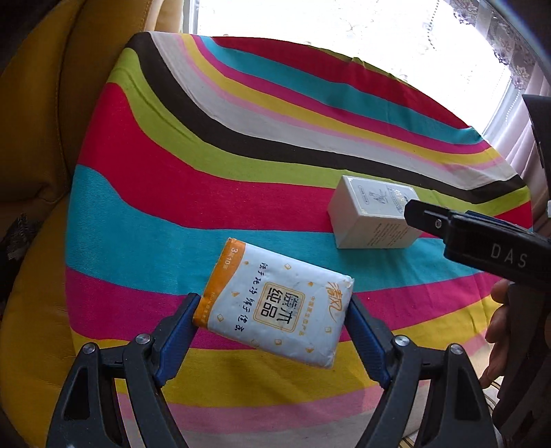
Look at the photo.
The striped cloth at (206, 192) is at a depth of 8.1 inches.
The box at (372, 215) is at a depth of 6.3 inches.
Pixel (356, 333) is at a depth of 3.6 inches.
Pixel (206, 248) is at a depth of 7.1 inches.
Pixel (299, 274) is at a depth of 4.1 inches.
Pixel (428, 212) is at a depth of 4.2 inches.
